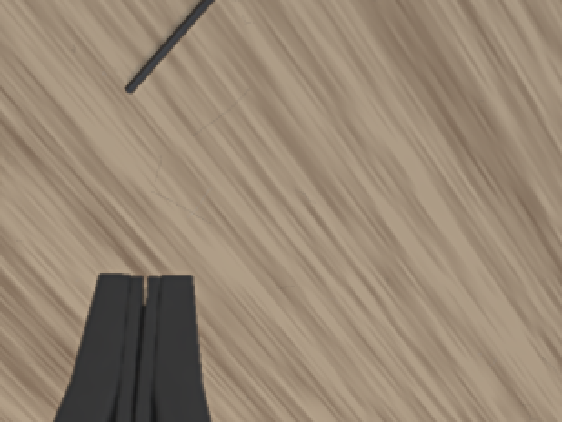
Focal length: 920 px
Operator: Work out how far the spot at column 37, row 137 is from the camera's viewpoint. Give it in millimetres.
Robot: 292 mm from the camera.
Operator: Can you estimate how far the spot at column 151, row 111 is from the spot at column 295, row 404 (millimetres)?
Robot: Roughly 129 mm.
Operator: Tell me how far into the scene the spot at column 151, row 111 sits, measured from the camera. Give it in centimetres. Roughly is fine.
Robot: 29 cm, roughly.
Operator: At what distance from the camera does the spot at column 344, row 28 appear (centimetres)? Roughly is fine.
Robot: Close to 28 cm.
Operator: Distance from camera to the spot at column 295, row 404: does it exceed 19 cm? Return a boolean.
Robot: True
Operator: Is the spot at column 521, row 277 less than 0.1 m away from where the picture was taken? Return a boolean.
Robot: False
